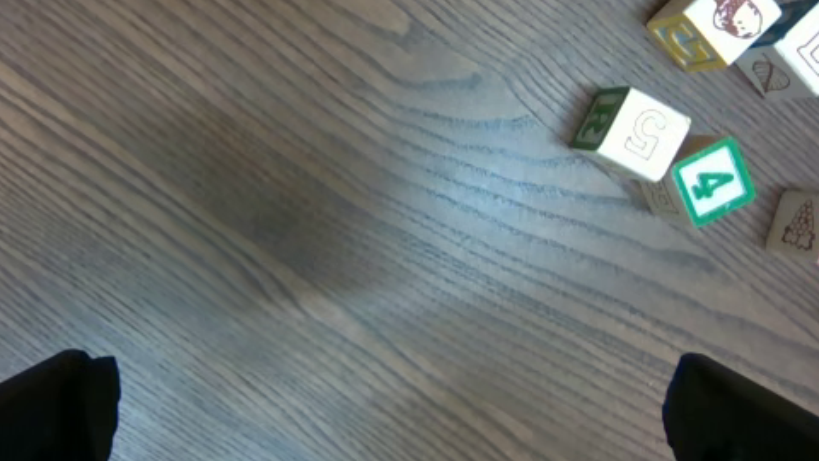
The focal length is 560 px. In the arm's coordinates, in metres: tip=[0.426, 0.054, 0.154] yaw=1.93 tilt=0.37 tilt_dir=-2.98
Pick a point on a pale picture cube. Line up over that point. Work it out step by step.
Pale picture cube: at (632, 134)
Spot straight below the gripper: (340, 231)
Offset right in the picture ≈ 0.117 m
Offset up in the picture ≈ 0.046 m
Picture right, in the arm's axes = (cos(yaw), sin(yaw)) = (cos(1.93), sin(1.93)) = (-0.352, 0.936)
Picture up, in the arm's axes = (-sin(yaw), cos(yaw)) = (-0.936, -0.352)
Move = offset right × picture right + offset up × picture up = 0.117 × (-0.352, 0.936) + 0.046 × (-0.936, -0.352) = (-0.084, 0.093) m
Goal = tip + move = (0.426, 0.054) + (-0.084, 0.093) = (0.342, 0.147) m
Distance to move = √((-0.084)² + 0.093²) = 0.125 m
Lined up to begin with (within 0.02 m)? 0.125 ≥ 0.02, so no
